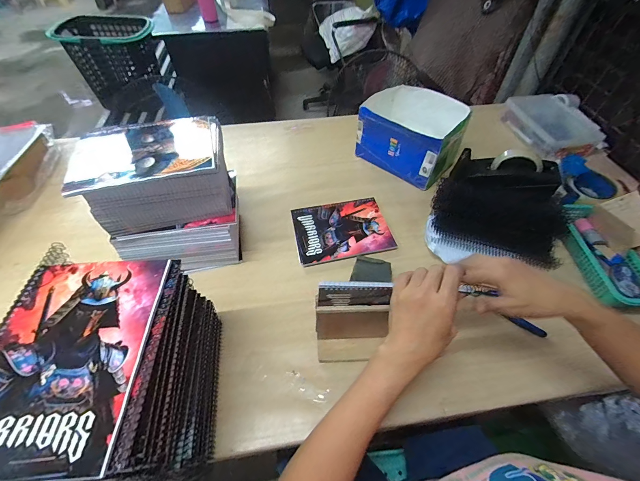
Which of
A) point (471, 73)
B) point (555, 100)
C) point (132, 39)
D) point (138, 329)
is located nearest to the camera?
point (138, 329)

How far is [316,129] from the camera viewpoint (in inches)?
37.41

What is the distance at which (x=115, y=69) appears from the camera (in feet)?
5.854

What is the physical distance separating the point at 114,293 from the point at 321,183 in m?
0.527

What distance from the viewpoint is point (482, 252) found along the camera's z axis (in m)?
0.614

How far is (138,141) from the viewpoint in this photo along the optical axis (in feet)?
1.518

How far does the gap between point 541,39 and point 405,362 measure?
113.5 cm

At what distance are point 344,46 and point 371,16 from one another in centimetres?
26.5

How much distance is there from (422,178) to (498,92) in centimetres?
76.8

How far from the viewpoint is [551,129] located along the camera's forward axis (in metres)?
0.867

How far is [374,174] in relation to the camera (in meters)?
0.762

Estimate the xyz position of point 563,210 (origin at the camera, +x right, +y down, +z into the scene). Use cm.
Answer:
(52.3, -6.4, 62.7)

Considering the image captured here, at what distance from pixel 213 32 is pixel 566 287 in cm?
251.8

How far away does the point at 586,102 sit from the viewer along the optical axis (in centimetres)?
95.2

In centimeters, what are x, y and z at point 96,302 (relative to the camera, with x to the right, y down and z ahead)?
(-23.4, 6.5, 30.6)

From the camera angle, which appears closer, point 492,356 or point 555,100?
point 492,356

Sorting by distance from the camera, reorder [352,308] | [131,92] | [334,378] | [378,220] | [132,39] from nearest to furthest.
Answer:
1. [352,308]
2. [334,378]
3. [378,220]
4. [132,39]
5. [131,92]

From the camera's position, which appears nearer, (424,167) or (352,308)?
(352,308)

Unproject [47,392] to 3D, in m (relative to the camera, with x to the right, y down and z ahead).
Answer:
(-0.237, 0.131, 0.253)

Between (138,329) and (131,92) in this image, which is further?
(131,92)

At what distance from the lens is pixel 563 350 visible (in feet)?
1.607

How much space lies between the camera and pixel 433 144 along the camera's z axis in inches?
25.20

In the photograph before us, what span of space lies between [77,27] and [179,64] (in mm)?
557
